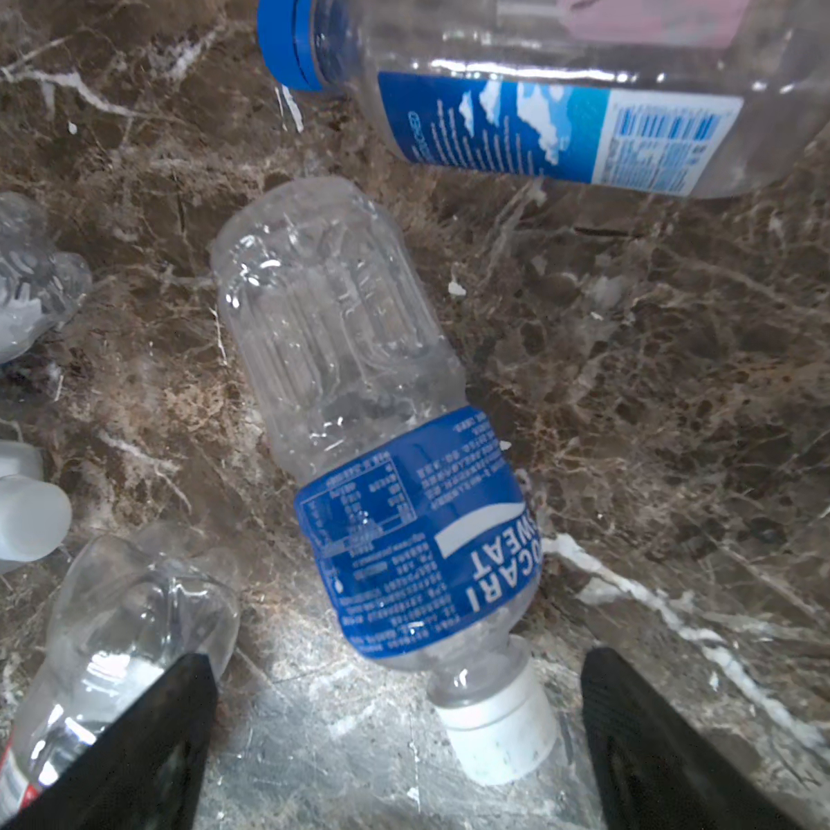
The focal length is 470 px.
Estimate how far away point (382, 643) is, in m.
0.114
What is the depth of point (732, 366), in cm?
14.8
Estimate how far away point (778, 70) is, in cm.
10.0
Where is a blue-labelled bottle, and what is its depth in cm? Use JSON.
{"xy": [414, 517], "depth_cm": 11.2}
